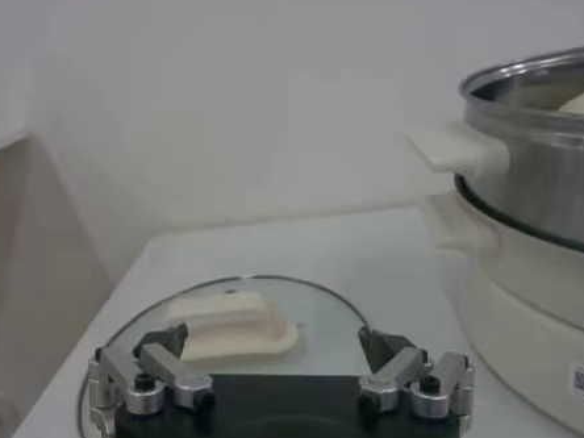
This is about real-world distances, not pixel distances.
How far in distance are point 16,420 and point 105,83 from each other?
82.4 cm

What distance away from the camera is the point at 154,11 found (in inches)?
22.43

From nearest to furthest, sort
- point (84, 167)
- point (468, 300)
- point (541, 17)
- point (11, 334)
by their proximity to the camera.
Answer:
point (468, 300) → point (541, 17) → point (84, 167) → point (11, 334)

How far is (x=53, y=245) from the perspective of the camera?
2.400 feet

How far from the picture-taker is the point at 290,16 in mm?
569

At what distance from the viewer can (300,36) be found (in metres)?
0.58

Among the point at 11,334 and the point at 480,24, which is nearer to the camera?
the point at 480,24

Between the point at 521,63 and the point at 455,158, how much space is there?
0.18m

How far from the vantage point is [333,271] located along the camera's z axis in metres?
0.53

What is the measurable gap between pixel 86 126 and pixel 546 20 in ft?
2.10

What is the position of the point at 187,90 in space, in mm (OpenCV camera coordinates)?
(-150, -184, 611)

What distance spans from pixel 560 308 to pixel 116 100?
0.59 metres

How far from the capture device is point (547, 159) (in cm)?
24.6

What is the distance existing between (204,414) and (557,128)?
0.22 metres

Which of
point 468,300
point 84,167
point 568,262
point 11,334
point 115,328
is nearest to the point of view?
point 568,262

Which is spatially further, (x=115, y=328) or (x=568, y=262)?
(x=115, y=328)

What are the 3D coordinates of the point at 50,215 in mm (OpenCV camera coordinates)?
(-412, -7, 706)

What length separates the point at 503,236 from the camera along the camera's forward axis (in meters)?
0.29

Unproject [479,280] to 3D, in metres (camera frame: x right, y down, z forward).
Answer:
(0.143, 0.048, 0.342)

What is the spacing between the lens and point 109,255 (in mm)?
735

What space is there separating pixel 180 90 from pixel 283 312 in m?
0.35

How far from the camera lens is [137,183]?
67.4 centimetres
